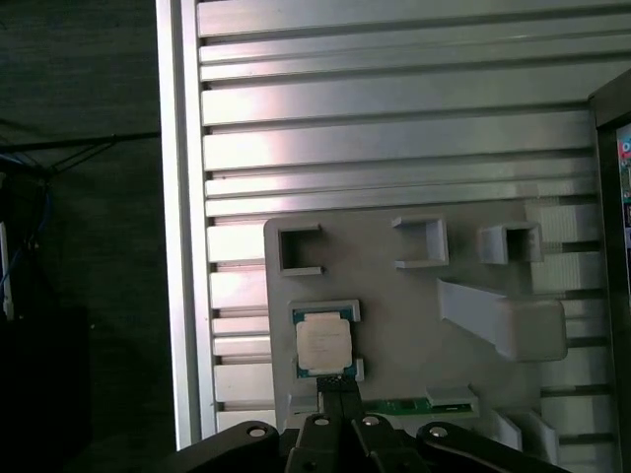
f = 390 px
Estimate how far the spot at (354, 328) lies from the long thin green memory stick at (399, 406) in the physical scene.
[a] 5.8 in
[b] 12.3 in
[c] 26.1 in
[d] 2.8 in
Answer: [d] 2.8 in
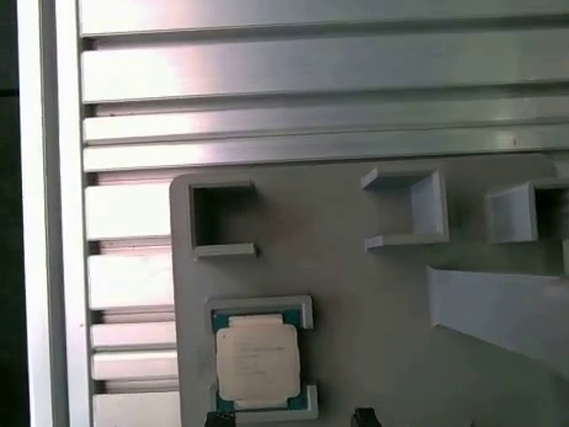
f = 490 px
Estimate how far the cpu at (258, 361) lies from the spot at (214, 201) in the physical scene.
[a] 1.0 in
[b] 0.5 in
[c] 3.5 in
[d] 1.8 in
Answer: [c] 3.5 in
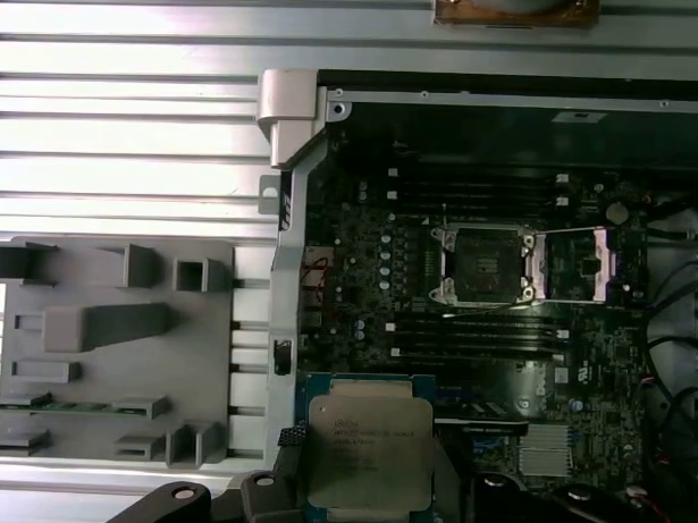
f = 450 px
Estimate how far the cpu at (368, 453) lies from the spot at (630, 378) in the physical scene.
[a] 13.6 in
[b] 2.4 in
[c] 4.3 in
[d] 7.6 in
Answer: [a] 13.6 in
